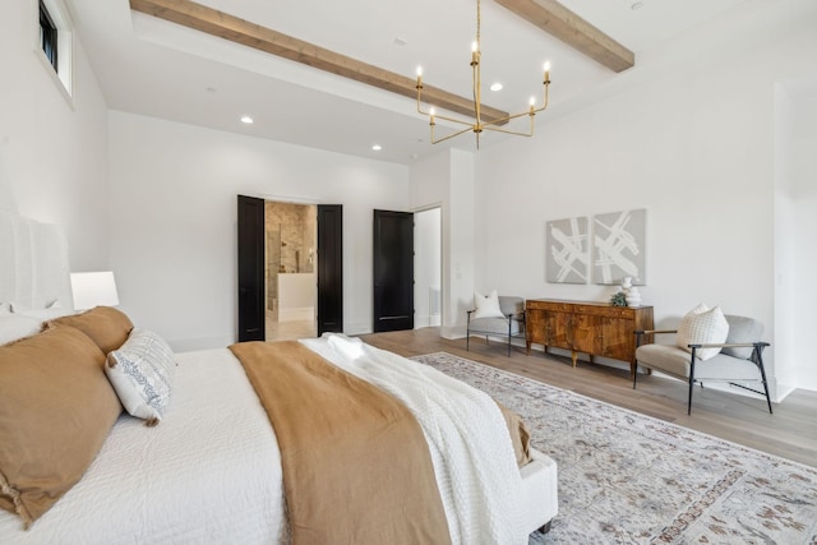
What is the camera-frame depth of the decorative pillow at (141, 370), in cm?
136.5
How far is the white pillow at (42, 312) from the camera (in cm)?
166.5
